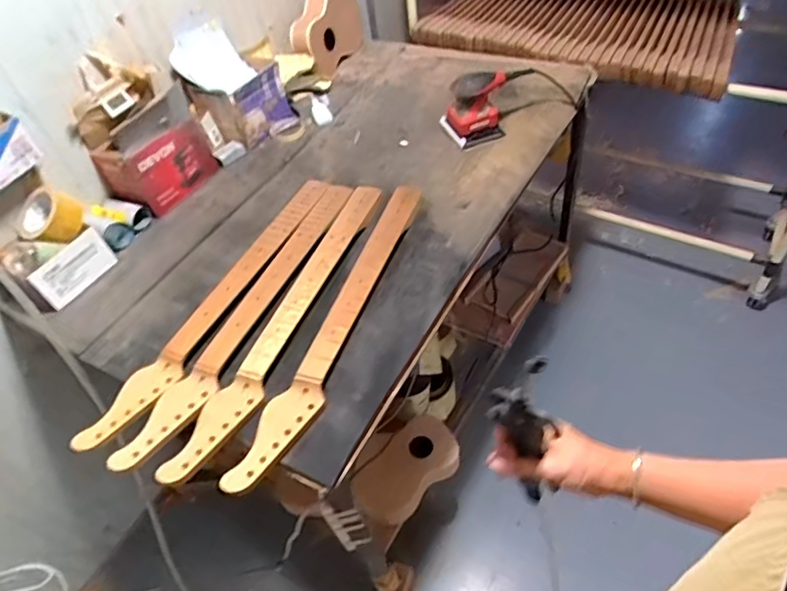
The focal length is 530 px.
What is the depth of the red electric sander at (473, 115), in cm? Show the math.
Opposite edges: (472, 72), (472, 147)
Real span ~ 16.2 cm
Span in pixels = 147 - 72 = 75 px
Distance = focal length * real span / span in pixels = 530 * 16.2 / 75 = 114.5 cm
